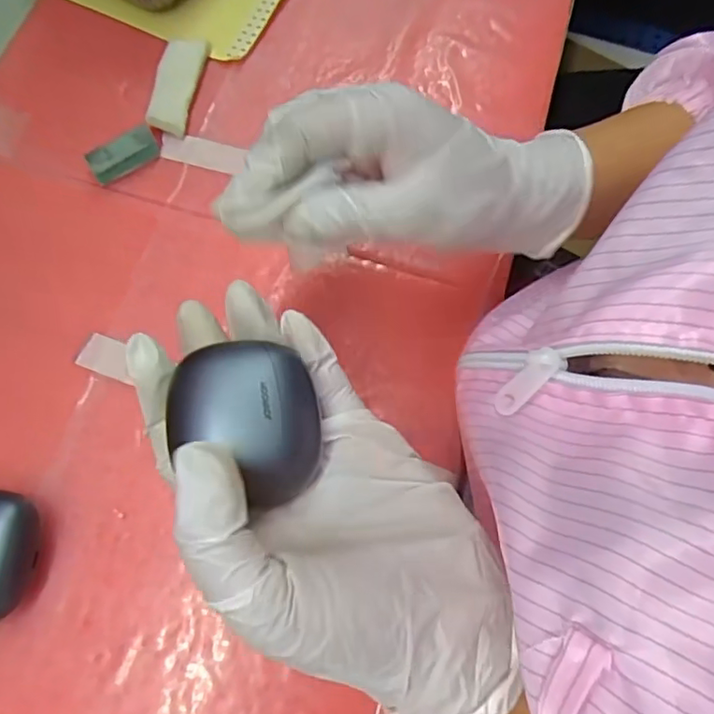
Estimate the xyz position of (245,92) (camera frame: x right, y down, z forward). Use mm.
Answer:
(-71, -169, 368)

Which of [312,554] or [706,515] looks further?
[312,554]

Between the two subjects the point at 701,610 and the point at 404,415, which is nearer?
the point at 701,610

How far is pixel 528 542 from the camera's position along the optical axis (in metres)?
0.161

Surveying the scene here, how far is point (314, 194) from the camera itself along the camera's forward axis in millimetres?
222

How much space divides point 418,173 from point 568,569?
146 mm

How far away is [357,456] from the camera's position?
20.3 cm

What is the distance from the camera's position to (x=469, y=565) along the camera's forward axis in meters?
0.179

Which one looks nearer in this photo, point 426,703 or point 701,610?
point 701,610

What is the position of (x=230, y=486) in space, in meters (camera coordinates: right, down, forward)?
(-0.034, 0.035, 0.156)

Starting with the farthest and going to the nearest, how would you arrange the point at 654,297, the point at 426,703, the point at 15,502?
1. the point at 15,502
2. the point at 654,297
3. the point at 426,703

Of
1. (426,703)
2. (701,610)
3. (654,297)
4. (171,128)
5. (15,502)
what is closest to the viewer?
(701,610)

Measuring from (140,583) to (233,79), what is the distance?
0.300 m

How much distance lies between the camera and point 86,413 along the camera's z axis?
29.6 centimetres

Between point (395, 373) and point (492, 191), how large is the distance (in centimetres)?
11.8

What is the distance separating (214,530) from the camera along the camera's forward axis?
0.495 ft

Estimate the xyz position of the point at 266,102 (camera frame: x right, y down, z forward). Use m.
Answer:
(-0.058, -0.163, 0.369)

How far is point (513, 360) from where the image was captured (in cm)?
21.1

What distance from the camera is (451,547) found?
0.588 feet

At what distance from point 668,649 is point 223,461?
0.118 meters

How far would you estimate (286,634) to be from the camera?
5.97 inches

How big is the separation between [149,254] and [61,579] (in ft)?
0.566

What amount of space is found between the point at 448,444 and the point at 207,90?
0.874 ft
